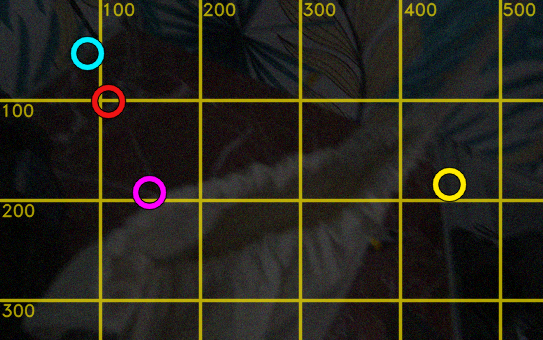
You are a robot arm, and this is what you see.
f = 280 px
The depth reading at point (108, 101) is 18.5 in.
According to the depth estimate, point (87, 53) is 21.2 in from the camera.
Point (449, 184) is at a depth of 22.3 in.
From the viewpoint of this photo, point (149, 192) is 15.7 in away.
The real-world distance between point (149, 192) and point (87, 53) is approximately 13.7 in.
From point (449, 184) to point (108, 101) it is 25.1 in.
